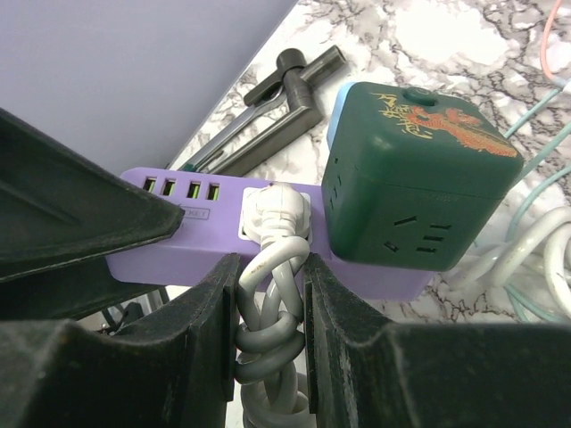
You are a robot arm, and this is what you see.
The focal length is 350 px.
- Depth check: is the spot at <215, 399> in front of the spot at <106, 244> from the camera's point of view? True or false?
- true
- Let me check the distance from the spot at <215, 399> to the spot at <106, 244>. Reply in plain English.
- The distance separating the spot at <215, 399> and the spot at <106, 244> is roughly 7.3 cm.
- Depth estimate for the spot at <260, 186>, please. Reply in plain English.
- Looking through the camera, the spot at <260, 186> is about 16.6 cm away.
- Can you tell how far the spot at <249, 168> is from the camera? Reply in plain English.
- The distance between the camera and the spot at <249, 168> comes out to 35.6 cm.
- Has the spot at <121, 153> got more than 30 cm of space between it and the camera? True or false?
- true
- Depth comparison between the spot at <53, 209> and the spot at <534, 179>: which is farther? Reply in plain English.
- Measured from the camera, the farther of the spot at <53, 209> and the spot at <534, 179> is the spot at <534, 179>.
